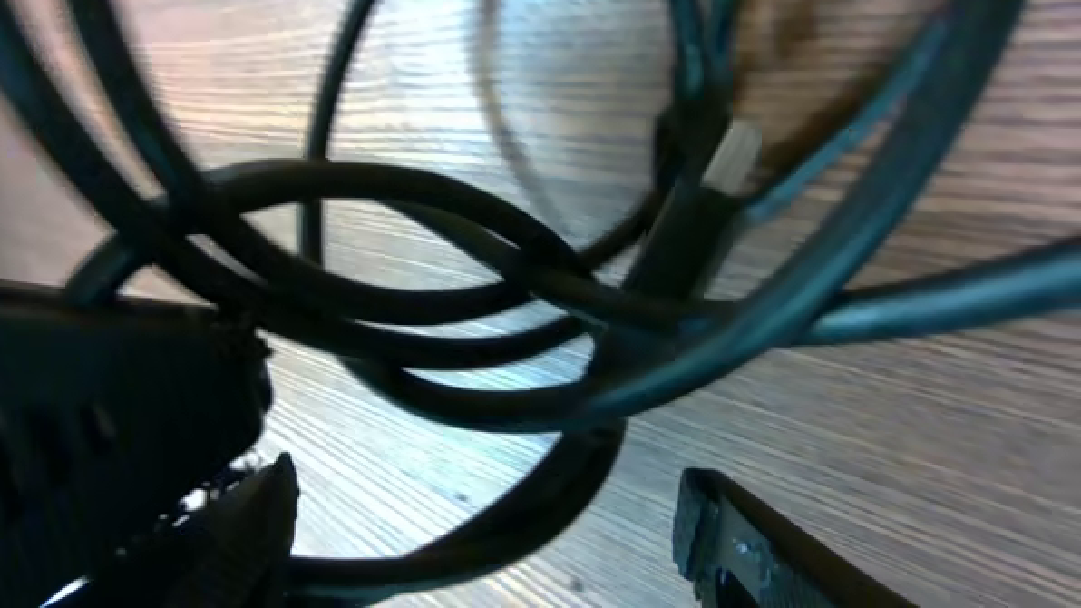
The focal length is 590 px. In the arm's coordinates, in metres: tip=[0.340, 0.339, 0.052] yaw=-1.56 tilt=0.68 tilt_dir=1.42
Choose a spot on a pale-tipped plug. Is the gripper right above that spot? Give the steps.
Pale-tipped plug: pixel (719, 182)
Where the gripper would land: (493, 495)
Error right in the image: about 0.014 m
Error up in the image: about 0.045 m
Image right, in the arm's axes = (cos(yaw), sin(yaw)) = (cos(-1.56), sin(-1.56)) = (0.011, -1.000)
Image up, in the arm's axes = (-sin(yaw), cos(yaw)) = (1.000, 0.011)
Move = error right * image right + error up * image up = 0.014 * (0.011, -1.000) + 0.045 * (1.000, 0.011) = (0.045, -0.014) m
New position = tip + move = (0.340, 0.339) + (0.045, -0.014) = (0.385, 0.325) m
Distance to move = sqrt(0.045^2 + (-0.014)^2) = 0.047 m
Lined up (within 0.02 m)? 0.047 >= 0.02, so no
